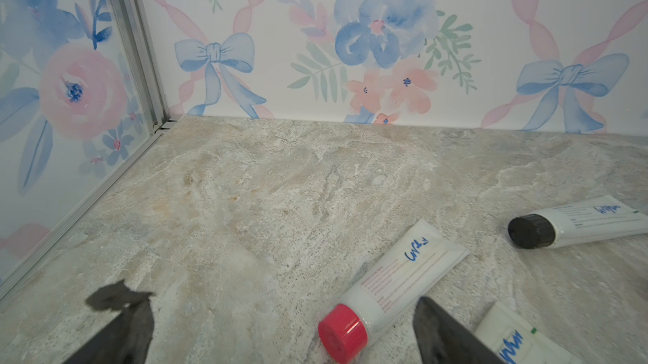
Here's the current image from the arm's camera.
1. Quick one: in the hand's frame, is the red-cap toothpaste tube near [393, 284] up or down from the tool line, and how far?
down: 8.3 cm
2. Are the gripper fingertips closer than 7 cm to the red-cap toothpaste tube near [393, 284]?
no
